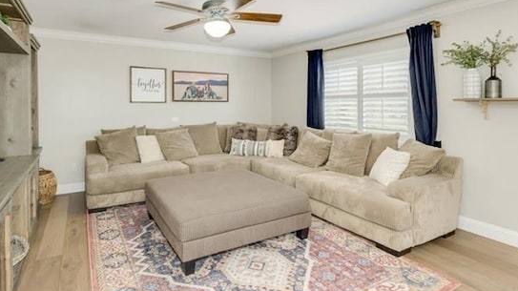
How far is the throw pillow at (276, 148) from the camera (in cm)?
466.8
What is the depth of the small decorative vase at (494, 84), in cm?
280.1
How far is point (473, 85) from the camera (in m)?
2.939
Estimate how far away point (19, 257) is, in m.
2.207
